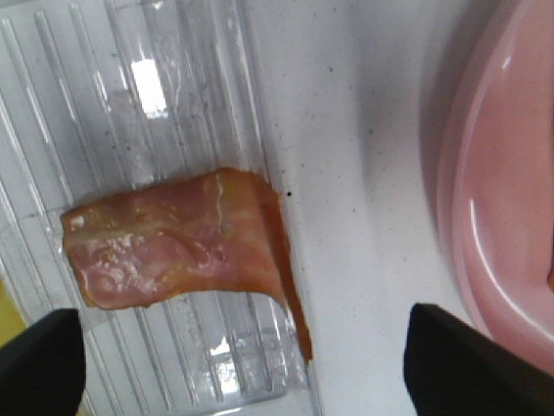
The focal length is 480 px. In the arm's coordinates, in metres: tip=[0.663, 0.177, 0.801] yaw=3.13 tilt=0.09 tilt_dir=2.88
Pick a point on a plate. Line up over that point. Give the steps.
Plate: pixel (498, 171)
Spot straight below the gripper: (226, 240)
Gap right in the picture ≈ 0.101 m
Gap up in the picture ≈ 0.024 m
Picture right, in the arm's axes = (cos(yaw), sin(yaw)) = (cos(3.13), sin(3.13)) = (-1.000, 0.012)
Picture up, in the arm's axes = (-sin(yaw), cos(yaw)) = (-0.012, -1.000)
Move = gap right × picture right + gap up × picture up = 0.101 × (-1.000, 0.012) + 0.024 × (-0.012, -1.000) = (-0.101, -0.023) m
New position = tip + move = (0.663, 0.177) + (-0.101, -0.023) = (0.562, 0.154) m
Length of the move = √((-0.101)² + (-0.023)²) = 0.104 m
Lined up already (within 0.02 m)? 0.104 ≥ 0.02, so no
